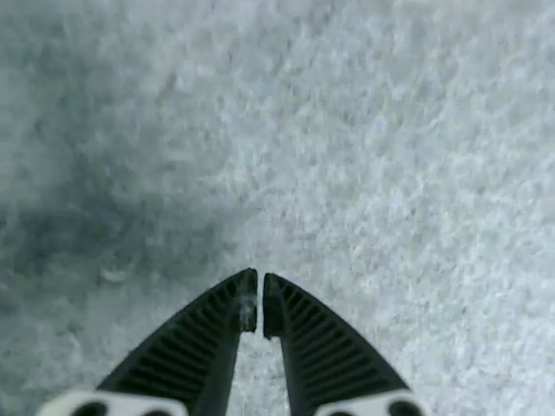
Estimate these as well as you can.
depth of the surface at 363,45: 15.0 cm
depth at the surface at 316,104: 15.1 cm
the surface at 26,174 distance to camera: 15.6 cm
